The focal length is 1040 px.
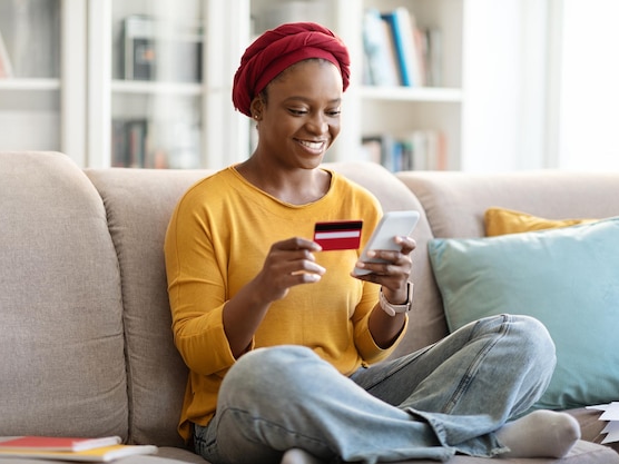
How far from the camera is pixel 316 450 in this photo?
159 centimetres

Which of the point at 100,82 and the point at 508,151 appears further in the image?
the point at 508,151

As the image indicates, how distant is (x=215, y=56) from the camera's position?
11.4 ft

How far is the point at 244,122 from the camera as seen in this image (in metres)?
3.49

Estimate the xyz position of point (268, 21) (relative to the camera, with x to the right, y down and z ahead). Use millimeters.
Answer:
(-139, -720, 3545)

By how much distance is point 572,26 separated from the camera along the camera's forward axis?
3.86 meters

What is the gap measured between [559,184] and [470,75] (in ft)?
4.50

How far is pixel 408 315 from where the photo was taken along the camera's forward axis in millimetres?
2197

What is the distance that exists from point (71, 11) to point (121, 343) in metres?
1.59

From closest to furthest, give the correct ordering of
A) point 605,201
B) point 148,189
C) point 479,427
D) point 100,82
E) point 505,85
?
1. point 479,427
2. point 148,189
3. point 605,201
4. point 100,82
5. point 505,85

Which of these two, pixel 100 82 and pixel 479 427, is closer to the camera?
pixel 479 427

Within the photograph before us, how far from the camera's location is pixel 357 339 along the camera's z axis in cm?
202

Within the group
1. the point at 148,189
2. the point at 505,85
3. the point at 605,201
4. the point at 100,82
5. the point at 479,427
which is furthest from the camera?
the point at 505,85

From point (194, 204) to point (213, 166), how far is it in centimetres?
156

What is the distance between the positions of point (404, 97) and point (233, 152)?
0.72 metres

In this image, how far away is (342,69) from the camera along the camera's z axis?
2.07 m

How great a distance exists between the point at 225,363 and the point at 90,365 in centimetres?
29

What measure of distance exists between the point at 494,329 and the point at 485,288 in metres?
0.44

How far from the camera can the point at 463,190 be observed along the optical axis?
249 cm

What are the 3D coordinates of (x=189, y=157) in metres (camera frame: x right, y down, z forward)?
(-0.40, -0.25, 3.50)

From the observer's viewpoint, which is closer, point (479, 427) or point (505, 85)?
point (479, 427)

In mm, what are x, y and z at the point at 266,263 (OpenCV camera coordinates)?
(-72, 52, 1740)

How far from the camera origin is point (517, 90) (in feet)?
13.2
